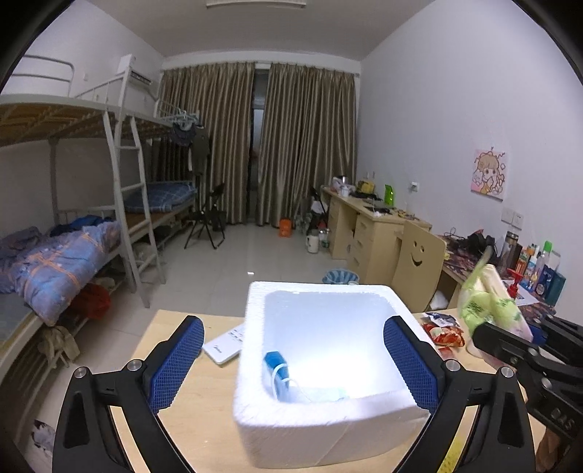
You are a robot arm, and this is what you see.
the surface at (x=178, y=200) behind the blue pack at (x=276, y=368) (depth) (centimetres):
244.7
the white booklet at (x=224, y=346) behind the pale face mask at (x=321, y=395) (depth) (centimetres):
7.7
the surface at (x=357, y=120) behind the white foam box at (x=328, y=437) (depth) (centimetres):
300.4
